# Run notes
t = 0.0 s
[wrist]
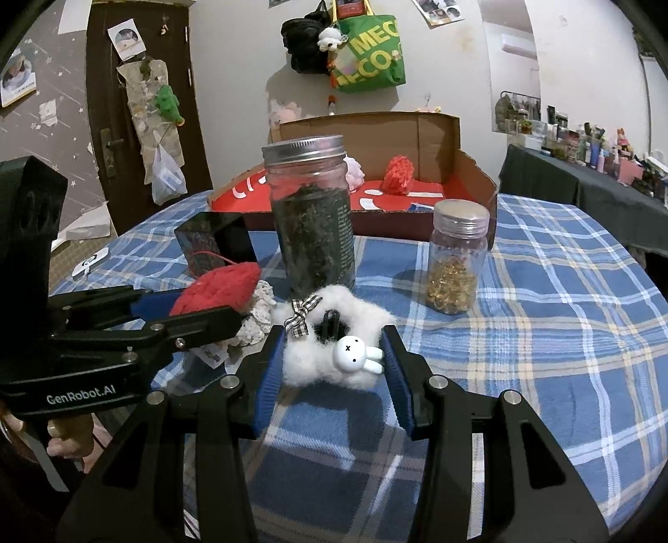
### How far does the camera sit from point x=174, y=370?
15.6 centimetres.

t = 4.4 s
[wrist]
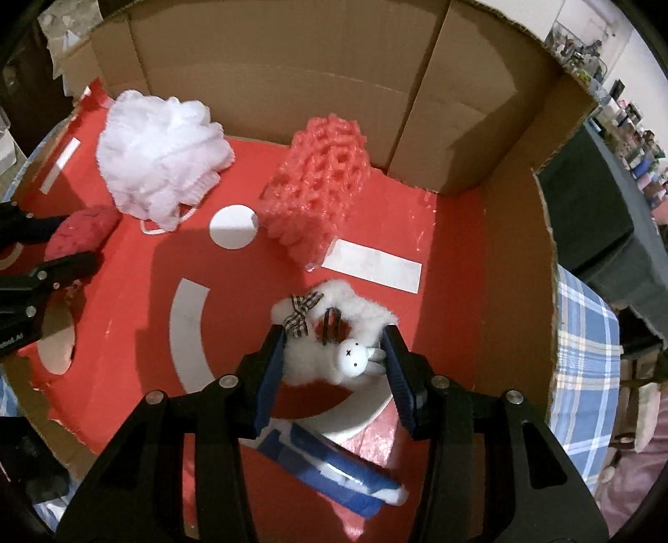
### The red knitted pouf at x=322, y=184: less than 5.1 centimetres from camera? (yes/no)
No.

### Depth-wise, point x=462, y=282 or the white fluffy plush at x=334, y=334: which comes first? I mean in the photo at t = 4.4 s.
The white fluffy plush at x=334, y=334.

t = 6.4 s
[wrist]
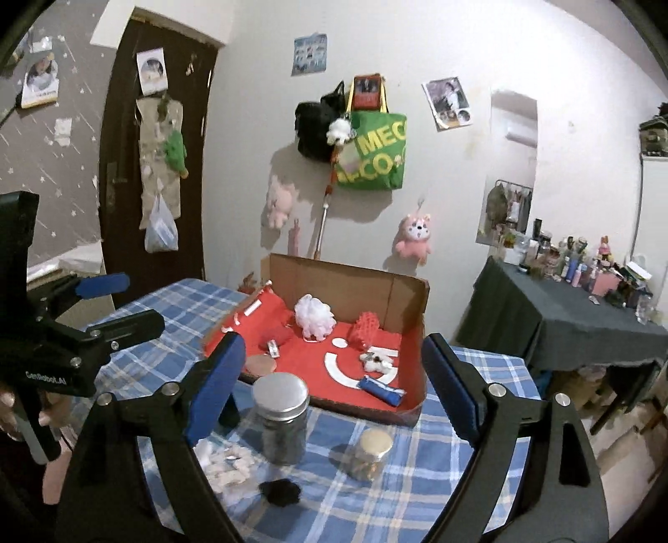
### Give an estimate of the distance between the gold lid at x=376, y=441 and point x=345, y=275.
36.6 centimetres.

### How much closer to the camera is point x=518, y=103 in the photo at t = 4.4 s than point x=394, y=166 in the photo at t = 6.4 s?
96.0 centimetres.

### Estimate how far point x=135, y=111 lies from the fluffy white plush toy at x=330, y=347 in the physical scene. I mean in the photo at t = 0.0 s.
155.7 centimetres.

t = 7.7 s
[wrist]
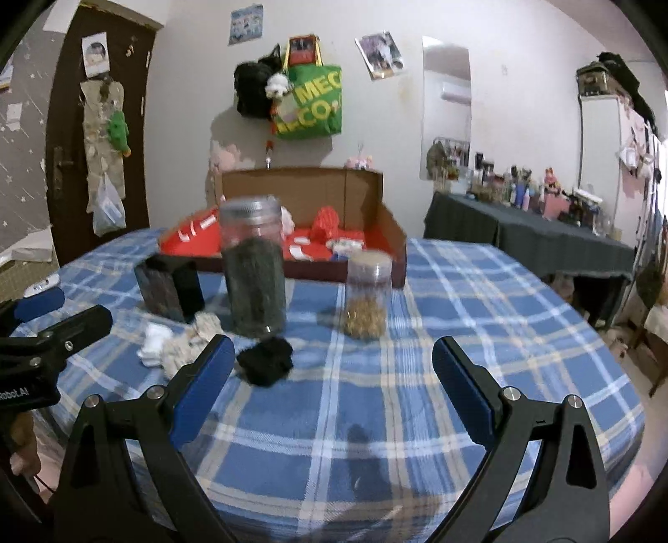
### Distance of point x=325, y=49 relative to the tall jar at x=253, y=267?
144.6 centimetres.

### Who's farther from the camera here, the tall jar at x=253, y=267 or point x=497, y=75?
Point x=497, y=75.

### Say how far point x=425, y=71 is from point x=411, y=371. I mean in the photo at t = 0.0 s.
136.4 centimetres.

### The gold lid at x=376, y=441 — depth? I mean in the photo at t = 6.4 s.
22.7 centimetres.

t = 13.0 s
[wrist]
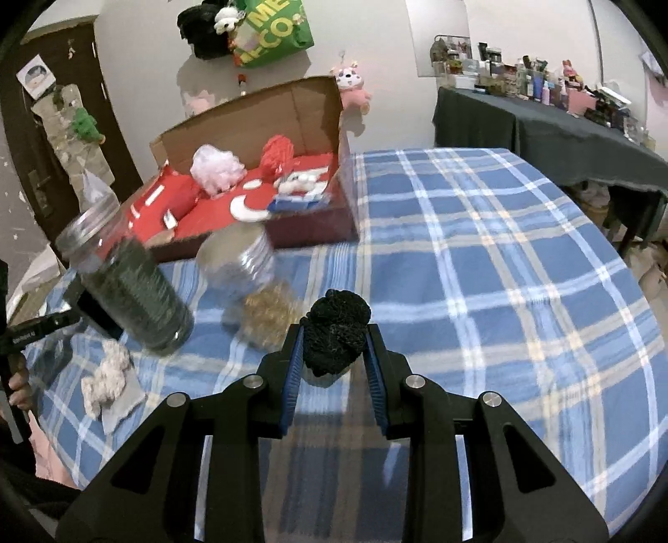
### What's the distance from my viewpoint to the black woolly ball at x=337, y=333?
10.9 centimetres.

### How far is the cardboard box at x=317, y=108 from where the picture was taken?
36.3 centimetres.

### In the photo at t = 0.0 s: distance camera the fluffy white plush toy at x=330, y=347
10.9 centimetres.

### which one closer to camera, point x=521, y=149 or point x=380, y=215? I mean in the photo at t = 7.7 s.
Point x=380, y=215.

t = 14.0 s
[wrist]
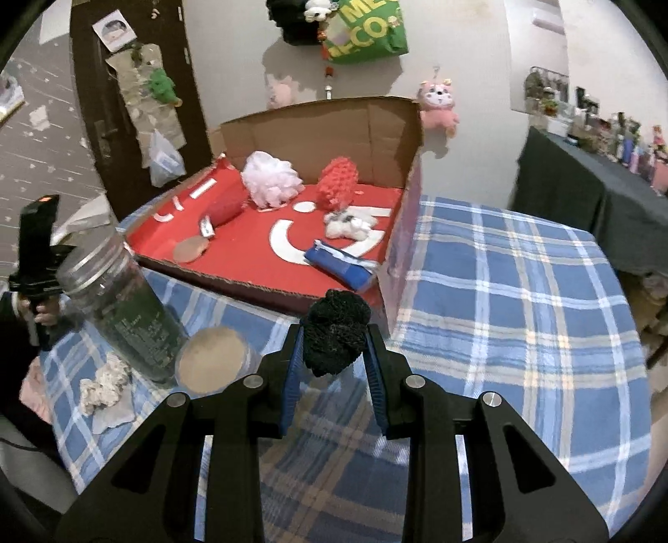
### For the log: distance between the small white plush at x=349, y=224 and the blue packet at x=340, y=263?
6.8 centimetres.

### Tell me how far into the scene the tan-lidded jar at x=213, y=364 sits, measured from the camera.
9.9 centimetres.

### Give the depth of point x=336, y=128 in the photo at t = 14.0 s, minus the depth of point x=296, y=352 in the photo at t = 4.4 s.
23.3 centimetres.

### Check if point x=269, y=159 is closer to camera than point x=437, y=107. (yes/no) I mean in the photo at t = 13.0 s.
Yes.

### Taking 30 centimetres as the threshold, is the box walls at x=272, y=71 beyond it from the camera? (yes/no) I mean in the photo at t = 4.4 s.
No.

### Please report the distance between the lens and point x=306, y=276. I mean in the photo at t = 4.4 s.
14.8 centimetres.

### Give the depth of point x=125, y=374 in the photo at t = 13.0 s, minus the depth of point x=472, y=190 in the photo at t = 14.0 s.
-92.8 centimetres.

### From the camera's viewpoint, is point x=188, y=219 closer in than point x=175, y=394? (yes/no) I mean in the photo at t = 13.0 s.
No.

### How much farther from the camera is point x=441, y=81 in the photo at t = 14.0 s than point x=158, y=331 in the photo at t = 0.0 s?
71.7 centimetres.

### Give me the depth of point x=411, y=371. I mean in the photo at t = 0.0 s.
8.3 centimetres.

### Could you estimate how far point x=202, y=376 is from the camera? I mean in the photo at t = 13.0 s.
15.3 centimetres.

